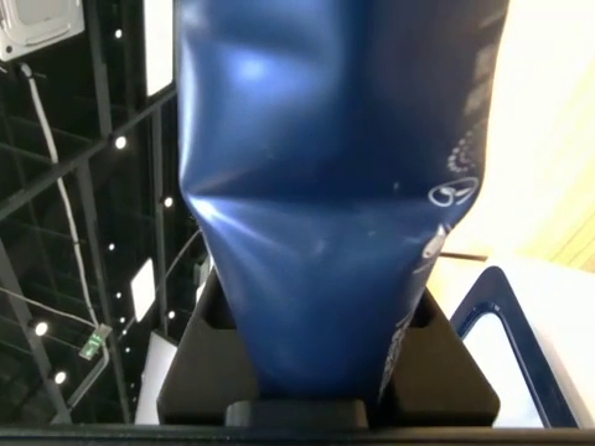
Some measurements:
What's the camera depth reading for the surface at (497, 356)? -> Relative to the camera, the surface at (497, 356) sits at a depth of 15.0 centimetres.
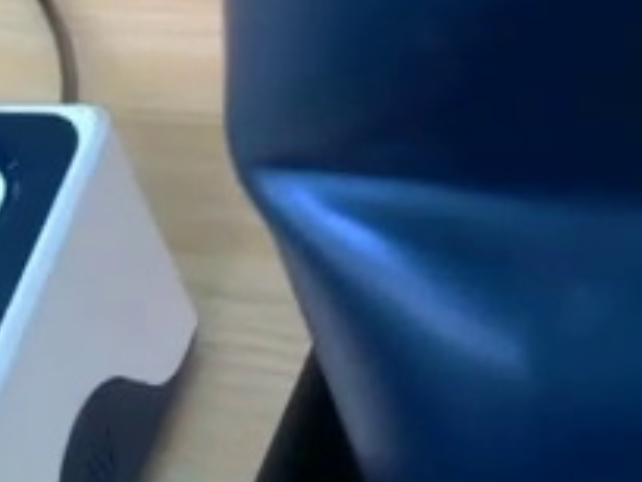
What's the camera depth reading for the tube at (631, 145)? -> Relative to the camera, the tube at (631, 145) sits at a depth of 4.9 centimetres.
